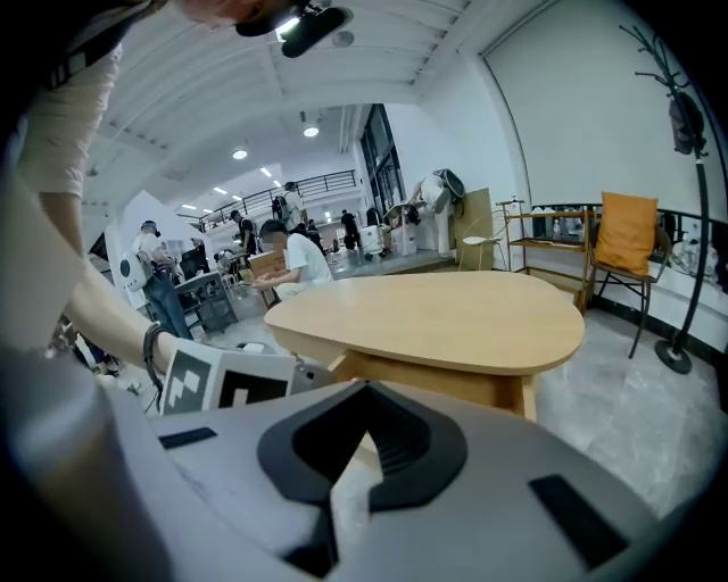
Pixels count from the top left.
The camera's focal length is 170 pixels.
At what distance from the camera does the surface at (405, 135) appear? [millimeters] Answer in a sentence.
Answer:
Along the camera's viewing axis, the surface at (405, 135) is 2437 millimeters out.
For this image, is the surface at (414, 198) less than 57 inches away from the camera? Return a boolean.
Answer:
False
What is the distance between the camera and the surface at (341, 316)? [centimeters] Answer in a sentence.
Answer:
The range from the camera to the surface at (341, 316) is 46.7 centimeters.
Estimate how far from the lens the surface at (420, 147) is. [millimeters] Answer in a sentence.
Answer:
Relative to the camera, the surface at (420, 147) sits at a depth of 2217 millimeters.
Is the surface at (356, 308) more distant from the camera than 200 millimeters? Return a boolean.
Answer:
True
